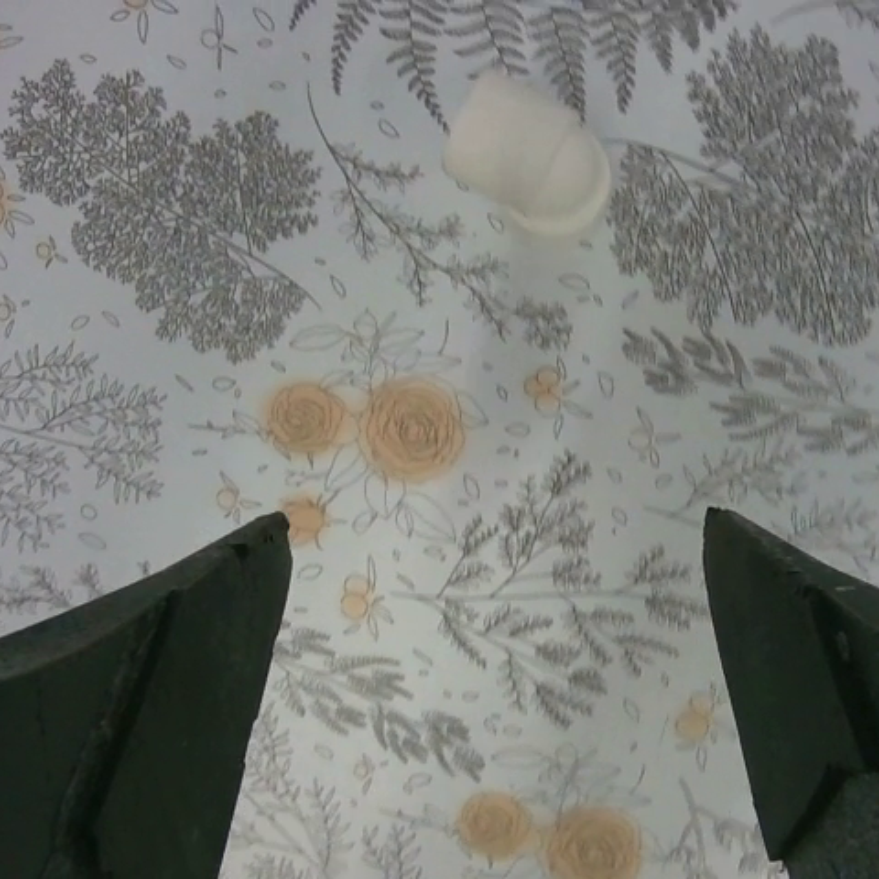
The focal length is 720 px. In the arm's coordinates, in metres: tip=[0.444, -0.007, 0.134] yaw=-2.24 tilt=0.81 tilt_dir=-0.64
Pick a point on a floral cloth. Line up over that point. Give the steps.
Floral cloth: pixel (770, 218)
Where the gripper would land: (508, 477)
Gap right in the image: about 0.094 m
Gap up in the image: about 0.094 m
Image right, in the arm's axes = (cos(yaw), sin(yaw)) = (cos(-2.24), sin(-2.24)) = (-0.620, -0.784)
Image up, in the arm's axes = (-sin(yaw), cos(yaw)) = (0.784, -0.620)
Move = gap right * image right + gap up * image up = 0.094 * (-0.620, -0.784) + 0.094 * (0.784, -0.620) = (0.015, -0.132) m
New position = tip + move = (0.444, -0.007) + (0.015, -0.132) = (0.459, -0.139) m
Length of the move = sqrt(0.015^2 + (-0.132)^2) = 0.133 m
Lined up before moving (within 0.02 m)? 0.133 >= 0.02, so no
